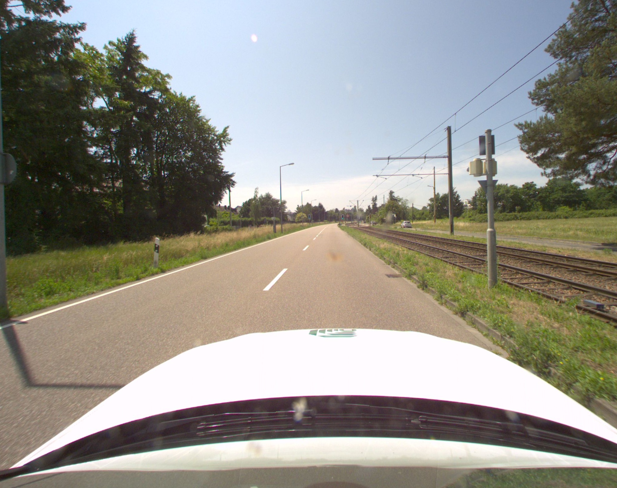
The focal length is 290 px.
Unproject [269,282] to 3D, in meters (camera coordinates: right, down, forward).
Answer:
(-0.98, 0.97, 7.68)

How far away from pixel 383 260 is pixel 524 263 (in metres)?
5.87

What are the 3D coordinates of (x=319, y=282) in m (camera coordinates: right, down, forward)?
(0.31, 0.94, 7.43)

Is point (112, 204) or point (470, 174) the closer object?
point (470, 174)

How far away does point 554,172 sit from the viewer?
59.4ft

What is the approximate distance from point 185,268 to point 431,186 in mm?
51624

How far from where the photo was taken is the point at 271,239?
26573 mm

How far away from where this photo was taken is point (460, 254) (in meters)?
14.1

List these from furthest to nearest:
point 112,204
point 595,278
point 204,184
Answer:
point 204,184, point 112,204, point 595,278

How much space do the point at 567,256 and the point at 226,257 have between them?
14675 millimetres

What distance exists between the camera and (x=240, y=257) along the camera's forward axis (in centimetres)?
1327

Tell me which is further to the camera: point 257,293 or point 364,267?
point 364,267

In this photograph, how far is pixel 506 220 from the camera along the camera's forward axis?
6377 cm

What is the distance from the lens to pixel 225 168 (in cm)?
3580

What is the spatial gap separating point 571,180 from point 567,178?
75 cm

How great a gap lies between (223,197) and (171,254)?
81.6ft

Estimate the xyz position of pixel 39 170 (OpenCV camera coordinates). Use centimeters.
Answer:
(-1773, -487, 2026)

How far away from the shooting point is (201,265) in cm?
1139

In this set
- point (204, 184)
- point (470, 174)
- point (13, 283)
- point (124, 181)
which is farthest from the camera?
point (204, 184)

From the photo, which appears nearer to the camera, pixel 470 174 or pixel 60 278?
pixel 470 174

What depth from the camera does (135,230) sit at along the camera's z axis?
29.2m

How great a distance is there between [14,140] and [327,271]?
19785 mm

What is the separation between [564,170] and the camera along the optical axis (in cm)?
1708
